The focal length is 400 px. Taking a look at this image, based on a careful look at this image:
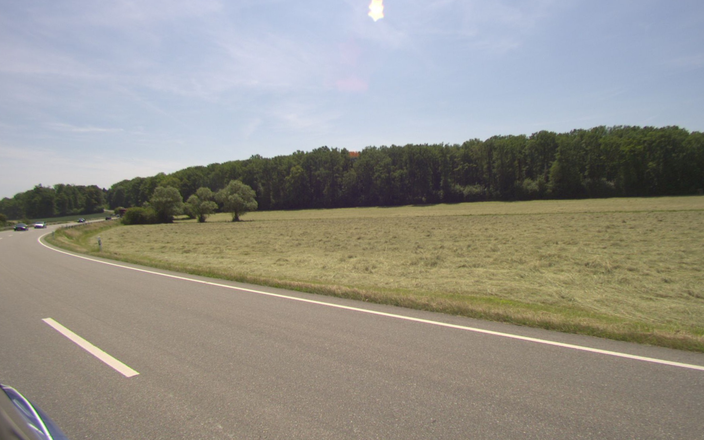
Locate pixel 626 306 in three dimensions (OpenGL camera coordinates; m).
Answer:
(6.58, -2.02, -9.46)

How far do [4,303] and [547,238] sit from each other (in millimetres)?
28590

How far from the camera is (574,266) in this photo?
45.9 ft

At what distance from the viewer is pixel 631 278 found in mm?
12016

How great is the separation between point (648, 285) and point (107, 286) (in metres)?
14.9

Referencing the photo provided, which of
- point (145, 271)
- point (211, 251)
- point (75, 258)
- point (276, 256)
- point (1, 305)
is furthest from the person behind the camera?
point (211, 251)

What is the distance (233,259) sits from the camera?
25328 mm

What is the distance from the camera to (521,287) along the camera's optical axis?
37.5 ft

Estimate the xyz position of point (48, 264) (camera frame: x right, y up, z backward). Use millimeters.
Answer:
(-13323, -1922, -17463)

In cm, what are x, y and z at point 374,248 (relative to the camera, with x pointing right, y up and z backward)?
(158, -191, -2741)

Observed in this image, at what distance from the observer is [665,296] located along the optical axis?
412 inches

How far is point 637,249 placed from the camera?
2114 cm

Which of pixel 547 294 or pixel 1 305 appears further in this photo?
pixel 547 294

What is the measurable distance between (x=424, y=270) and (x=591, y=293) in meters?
6.20

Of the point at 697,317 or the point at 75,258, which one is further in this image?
the point at 75,258

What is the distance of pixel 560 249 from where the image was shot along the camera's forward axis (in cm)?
2166

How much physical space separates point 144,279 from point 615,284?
13985mm

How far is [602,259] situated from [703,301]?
7441mm

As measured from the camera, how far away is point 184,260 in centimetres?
2704

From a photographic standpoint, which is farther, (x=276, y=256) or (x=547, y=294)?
(x=276, y=256)

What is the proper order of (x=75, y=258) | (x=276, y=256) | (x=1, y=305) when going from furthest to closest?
(x=276, y=256) > (x=75, y=258) > (x=1, y=305)

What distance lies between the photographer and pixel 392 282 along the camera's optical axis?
14.4 meters

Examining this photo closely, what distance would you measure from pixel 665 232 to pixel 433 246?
18.4 metres
